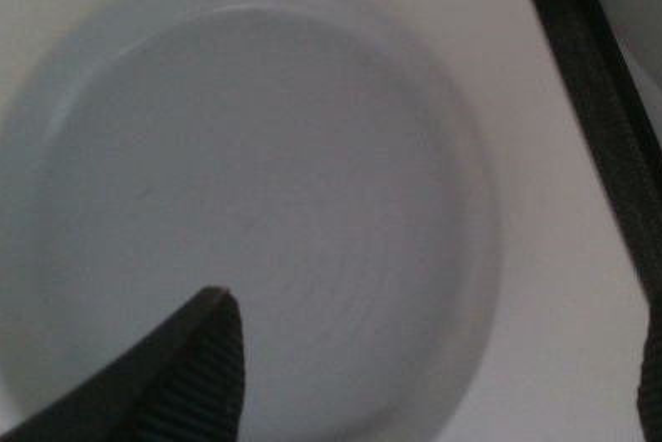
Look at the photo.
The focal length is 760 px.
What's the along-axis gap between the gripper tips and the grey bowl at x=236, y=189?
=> approximately 15.3 centimetres
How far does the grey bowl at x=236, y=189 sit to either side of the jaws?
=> left: 6.8 centimetres
